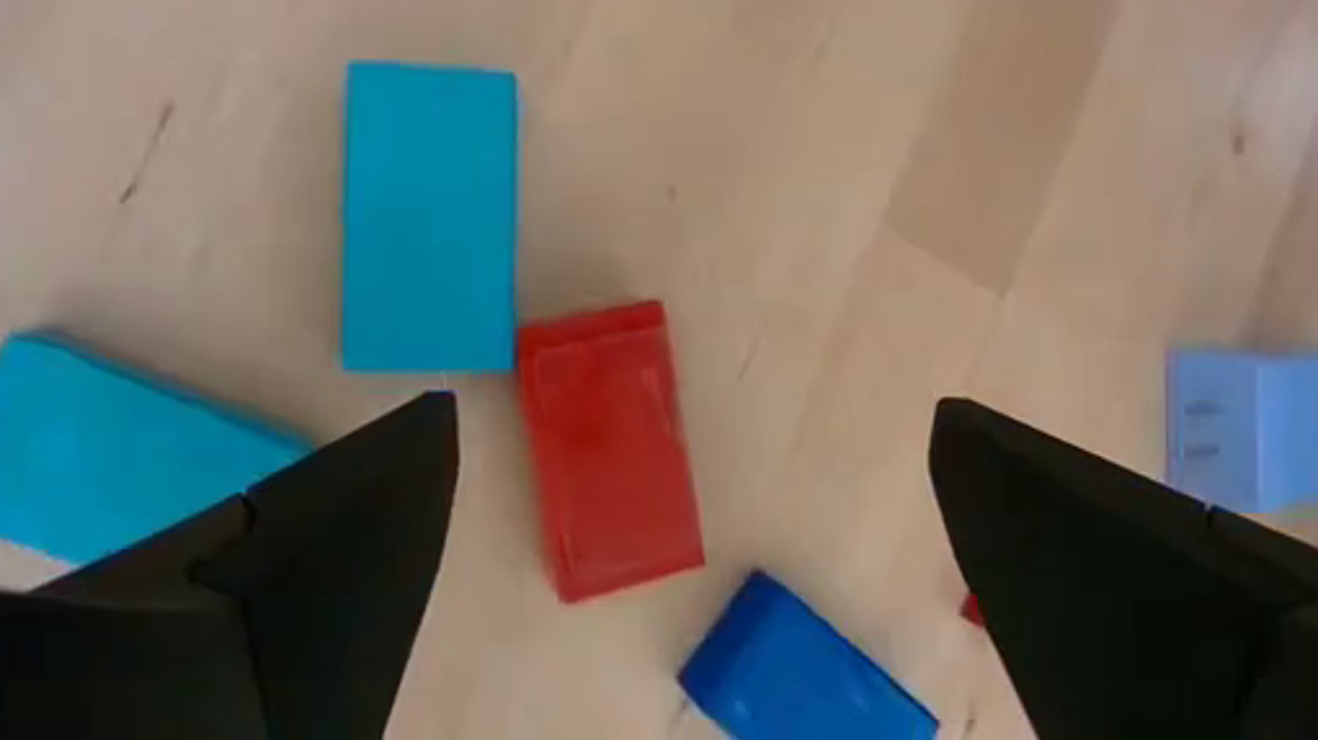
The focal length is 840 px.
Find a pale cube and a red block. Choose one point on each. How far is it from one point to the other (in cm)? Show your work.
Pale cube: pixel (1272, 426), depth ≈ 23.9 cm
Red block: pixel (607, 452), depth ≈ 18.6 cm
Offset across the image ≈ 19.2 cm
Depth offset = 23.9 − 18.6 = 5.3 cm
Total distance = √(offset across the image² + depth offset²) = √(19.2² + 5.3²) = 19.9 cm
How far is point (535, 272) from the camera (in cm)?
19.6
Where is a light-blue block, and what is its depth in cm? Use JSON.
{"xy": [429, 215], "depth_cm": 17.2}
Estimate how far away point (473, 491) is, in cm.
19.2
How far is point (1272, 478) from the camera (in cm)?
23.9
